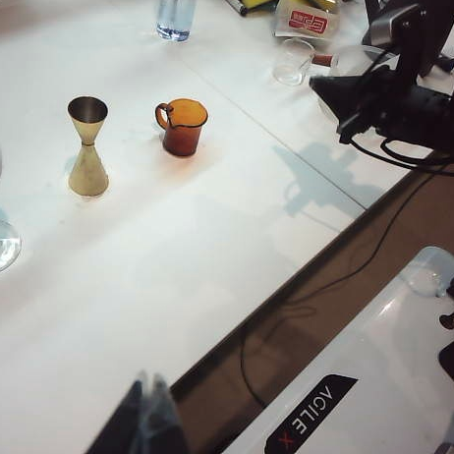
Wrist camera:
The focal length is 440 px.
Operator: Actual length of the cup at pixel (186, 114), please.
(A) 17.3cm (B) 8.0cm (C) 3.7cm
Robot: (B)
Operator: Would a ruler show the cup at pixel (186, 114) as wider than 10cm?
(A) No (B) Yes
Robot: (A)
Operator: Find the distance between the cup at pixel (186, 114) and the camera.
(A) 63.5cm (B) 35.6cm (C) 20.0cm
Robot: (A)
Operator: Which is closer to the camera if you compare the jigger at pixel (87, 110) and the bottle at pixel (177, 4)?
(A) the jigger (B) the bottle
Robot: (A)
